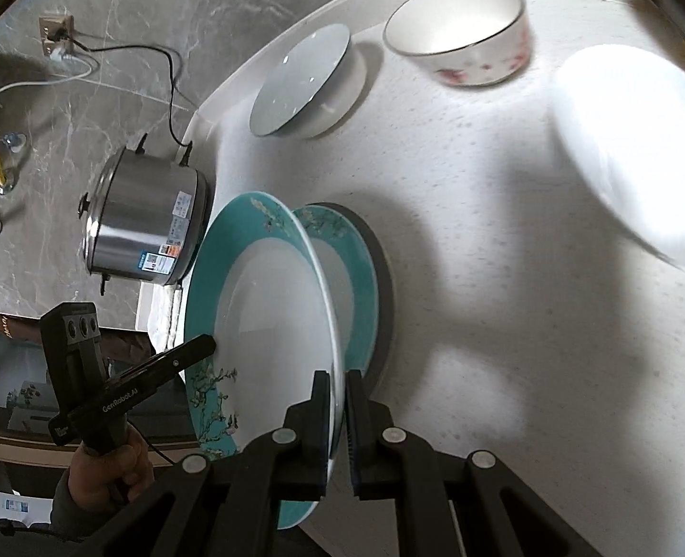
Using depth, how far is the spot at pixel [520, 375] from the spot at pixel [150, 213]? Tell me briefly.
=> Best guess: 19.5 in.
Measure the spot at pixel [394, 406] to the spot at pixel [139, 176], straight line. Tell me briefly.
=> Approximately 19.1 in.
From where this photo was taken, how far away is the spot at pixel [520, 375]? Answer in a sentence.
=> I'd say 4.7 in.
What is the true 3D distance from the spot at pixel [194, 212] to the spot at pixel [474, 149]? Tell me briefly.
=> Looks like 16.8 in.
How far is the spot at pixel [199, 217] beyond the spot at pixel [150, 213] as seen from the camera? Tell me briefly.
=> Roughly 2.4 in farther from the camera.
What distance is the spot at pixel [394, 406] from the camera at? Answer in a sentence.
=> I'd estimate 6.4 in.
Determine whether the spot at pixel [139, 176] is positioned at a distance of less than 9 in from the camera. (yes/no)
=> No
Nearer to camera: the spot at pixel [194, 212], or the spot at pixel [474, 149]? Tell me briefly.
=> The spot at pixel [474, 149], it seems.
